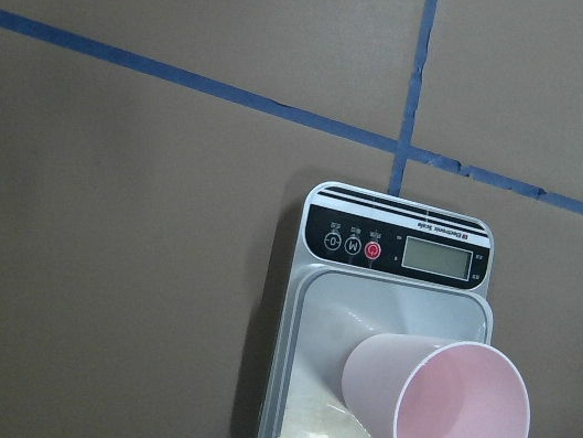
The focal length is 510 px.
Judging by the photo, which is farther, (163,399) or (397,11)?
(397,11)

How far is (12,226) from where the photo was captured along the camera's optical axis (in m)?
0.29

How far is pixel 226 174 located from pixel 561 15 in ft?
1.01

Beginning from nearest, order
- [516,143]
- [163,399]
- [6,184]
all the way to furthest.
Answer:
[6,184], [163,399], [516,143]

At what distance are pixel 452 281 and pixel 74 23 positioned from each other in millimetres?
298

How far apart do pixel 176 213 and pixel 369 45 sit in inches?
7.15

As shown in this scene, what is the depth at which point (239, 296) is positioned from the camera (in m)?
0.34

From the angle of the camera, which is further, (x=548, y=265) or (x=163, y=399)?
(x=548, y=265)

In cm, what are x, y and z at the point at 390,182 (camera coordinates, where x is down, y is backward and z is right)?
(-2.6, -37.1, 7.1)

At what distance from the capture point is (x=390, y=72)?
0.37m

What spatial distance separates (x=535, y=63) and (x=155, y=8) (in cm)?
29.4

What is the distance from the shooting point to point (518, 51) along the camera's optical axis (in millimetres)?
408

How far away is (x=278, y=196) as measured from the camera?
344mm

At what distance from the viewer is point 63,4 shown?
0.31 metres

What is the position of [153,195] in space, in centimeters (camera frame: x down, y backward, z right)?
(-1.4, -32.0, -8.6)

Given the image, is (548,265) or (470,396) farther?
(548,265)

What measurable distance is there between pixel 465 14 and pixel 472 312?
0.22 m

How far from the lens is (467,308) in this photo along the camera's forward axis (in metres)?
0.35

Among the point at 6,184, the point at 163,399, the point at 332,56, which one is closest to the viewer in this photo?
the point at 6,184

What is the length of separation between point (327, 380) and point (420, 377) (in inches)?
2.25

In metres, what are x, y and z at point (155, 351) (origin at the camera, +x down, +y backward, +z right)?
(0.082, -0.317, -0.084)

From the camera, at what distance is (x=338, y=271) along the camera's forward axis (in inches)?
12.73

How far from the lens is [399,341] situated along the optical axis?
0.952ft
